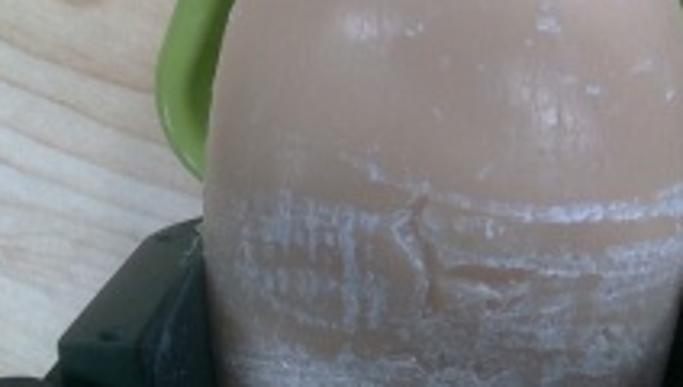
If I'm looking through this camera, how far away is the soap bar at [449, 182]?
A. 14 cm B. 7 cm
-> B.
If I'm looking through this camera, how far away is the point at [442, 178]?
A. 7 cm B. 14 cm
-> A.
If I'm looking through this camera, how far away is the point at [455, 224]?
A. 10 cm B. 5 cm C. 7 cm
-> C.
